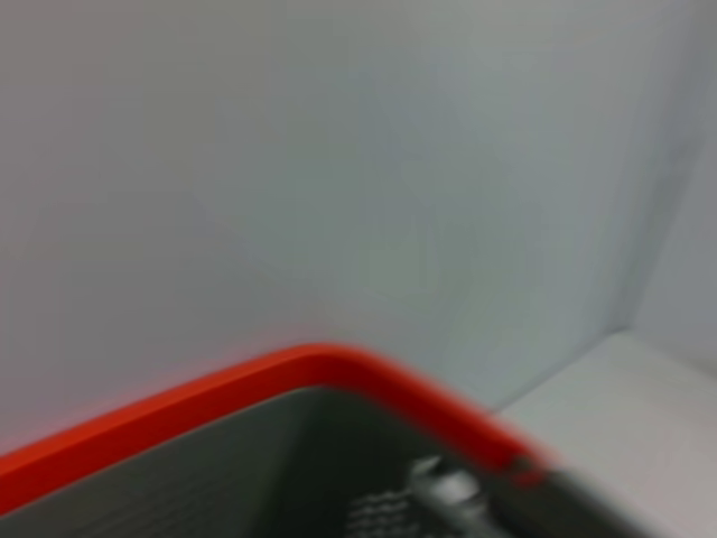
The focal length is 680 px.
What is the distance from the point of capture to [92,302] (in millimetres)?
270

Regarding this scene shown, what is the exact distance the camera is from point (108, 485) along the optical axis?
0.980 feet

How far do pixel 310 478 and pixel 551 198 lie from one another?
0.854 feet

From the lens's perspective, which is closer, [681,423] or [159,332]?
[159,332]

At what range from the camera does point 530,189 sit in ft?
1.542

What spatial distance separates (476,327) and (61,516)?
315 millimetres

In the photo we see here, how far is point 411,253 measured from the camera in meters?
0.406

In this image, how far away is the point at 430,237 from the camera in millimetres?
411

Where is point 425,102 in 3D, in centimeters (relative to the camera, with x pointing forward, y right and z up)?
(35.5, 3.9, 8.9)

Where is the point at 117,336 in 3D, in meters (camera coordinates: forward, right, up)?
(0.284, -0.097, -0.026)

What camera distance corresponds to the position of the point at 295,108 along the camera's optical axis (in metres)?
0.297

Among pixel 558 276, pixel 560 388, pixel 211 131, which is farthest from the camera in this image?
pixel 560 388

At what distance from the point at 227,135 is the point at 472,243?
217 millimetres

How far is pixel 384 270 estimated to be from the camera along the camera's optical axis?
15.51 inches

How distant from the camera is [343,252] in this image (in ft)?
1.184

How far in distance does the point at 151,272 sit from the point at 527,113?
0.847 ft

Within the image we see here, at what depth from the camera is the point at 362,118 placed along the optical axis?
1.074 ft

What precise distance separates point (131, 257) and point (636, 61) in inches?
15.12

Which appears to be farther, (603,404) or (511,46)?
(603,404)

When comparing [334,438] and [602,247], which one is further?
[602,247]

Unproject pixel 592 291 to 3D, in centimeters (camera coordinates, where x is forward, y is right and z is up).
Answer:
(63.7, 22.4, -1.7)

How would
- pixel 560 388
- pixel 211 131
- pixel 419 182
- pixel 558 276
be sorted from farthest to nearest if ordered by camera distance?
pixel 560 388 > pixel 558 276 > pixel 419 182 > pixel 211 131

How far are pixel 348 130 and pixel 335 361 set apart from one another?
13.0 centimetres
